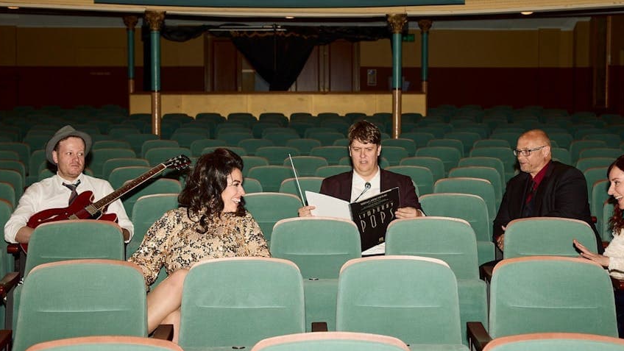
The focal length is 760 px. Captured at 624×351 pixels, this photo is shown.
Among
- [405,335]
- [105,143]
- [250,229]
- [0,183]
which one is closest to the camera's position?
[405,335]

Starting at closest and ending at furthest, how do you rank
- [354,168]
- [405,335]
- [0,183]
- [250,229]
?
1. [405,335]
2. [250,229]
3. [354,168]
4. [0,183]

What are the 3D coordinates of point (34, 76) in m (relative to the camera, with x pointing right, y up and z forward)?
(-8.19, 2.94, 22.77)

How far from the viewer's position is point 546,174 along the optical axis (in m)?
5.31

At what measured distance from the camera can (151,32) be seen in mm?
13532

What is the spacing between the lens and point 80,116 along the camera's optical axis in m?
15.9

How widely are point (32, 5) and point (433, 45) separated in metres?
13.5

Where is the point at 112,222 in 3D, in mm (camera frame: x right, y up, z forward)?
(-1167, -276, 4510)

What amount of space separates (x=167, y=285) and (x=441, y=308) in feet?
4.32

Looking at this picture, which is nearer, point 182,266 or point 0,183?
point 182,266

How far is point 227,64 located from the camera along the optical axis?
22.9m

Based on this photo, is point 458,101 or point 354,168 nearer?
point 354,168

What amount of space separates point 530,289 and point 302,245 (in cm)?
141

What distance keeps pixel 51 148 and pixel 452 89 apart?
770 inches

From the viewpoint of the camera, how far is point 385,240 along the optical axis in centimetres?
461

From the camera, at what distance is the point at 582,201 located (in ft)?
16.9

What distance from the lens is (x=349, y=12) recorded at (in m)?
14.5

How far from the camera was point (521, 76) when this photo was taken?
926 inches

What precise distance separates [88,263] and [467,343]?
2.10 metres

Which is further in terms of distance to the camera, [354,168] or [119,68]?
[119,68]

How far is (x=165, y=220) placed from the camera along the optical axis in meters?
4.04

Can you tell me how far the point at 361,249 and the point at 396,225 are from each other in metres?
0.41

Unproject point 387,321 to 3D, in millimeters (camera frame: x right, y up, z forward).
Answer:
(340, -660, 3432)
